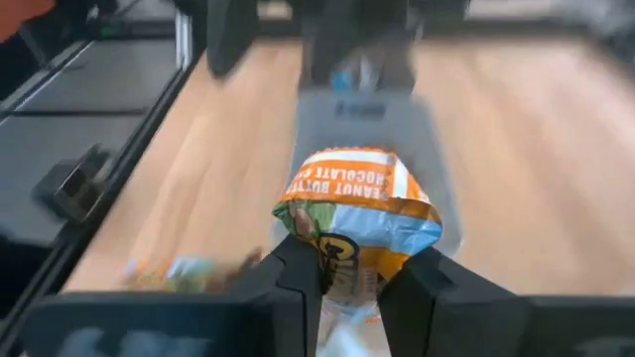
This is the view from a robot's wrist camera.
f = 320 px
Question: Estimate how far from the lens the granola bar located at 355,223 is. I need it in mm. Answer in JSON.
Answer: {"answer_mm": 74}

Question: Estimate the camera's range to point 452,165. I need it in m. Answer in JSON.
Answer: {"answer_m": 0.382}

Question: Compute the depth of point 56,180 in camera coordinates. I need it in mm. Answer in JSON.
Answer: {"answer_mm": 298}

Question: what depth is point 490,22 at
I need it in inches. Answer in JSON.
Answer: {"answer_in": 24.2}

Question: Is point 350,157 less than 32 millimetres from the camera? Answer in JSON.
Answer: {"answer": false}

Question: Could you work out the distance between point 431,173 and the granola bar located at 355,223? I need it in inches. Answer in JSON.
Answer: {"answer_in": 9.7}

